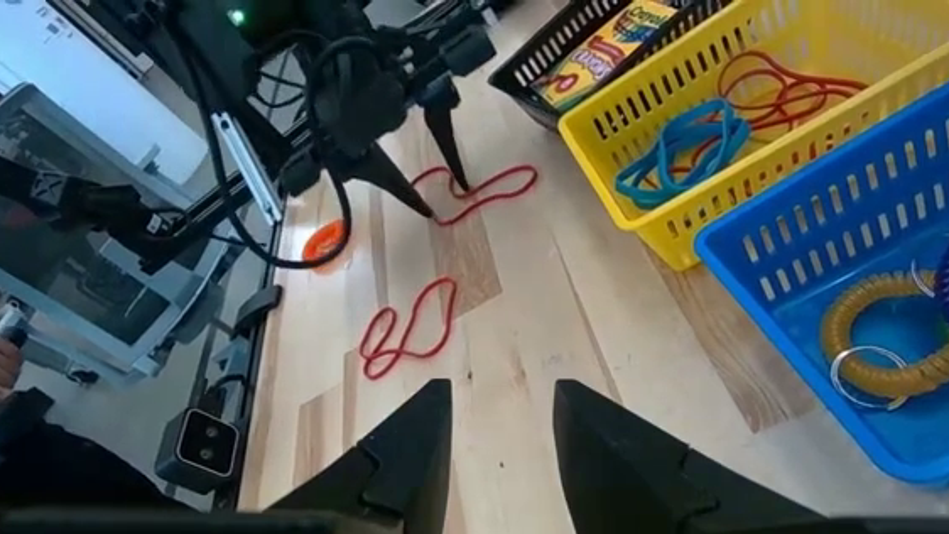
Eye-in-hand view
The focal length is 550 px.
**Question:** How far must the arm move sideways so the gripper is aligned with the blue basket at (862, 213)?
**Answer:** 152 millimetres to the right

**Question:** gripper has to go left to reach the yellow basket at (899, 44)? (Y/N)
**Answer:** N

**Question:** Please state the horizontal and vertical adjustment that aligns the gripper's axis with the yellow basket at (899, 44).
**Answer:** 190 millimetres to the right / 80 millimetres up

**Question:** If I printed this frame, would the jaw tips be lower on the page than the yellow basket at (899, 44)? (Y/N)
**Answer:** Y

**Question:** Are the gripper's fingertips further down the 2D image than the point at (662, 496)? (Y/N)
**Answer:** N

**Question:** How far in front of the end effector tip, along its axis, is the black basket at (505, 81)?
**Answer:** 350 millimetres

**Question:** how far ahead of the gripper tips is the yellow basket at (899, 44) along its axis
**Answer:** 177 millimetres

